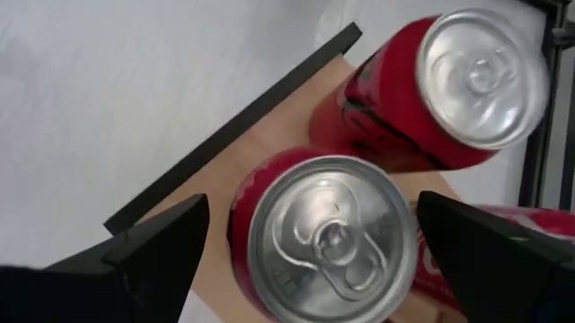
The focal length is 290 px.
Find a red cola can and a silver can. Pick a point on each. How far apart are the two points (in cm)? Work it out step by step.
Red cola can: pixel (440, 102), depth ~ 10.6 cm
Silver can: pixel (482, 70), depth ~ 11.2 cm
Offset in the image plane ~ 2.4 cm
Depth offset = 11.2 - 10.6 = 0.6 cm
Distance = sqrt(offset in the image plane**2 + depth offset**2) = sqrt(2.4**2 + 0.6**2) = 2.5 cm
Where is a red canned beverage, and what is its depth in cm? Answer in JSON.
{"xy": [322, 229], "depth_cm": 8.7}
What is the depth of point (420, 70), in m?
0.107
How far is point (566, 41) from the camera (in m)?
0.462
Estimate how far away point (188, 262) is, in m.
0.087
